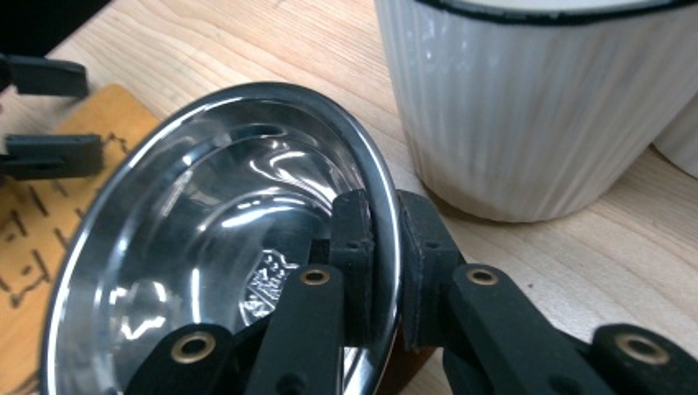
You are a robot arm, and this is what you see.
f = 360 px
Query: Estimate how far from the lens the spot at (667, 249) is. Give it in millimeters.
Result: It's 121 millimeters away.
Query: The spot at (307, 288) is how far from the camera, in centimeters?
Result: 6.6 centimeters.
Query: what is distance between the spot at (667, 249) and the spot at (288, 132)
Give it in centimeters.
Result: Around 14.0 centimeters.
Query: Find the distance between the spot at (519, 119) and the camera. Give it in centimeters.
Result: Estimated at 8.1 centimeters.
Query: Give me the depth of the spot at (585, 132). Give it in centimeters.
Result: Somewhere near 8.1 centimeters.
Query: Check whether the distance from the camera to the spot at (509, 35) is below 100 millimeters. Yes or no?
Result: Yes
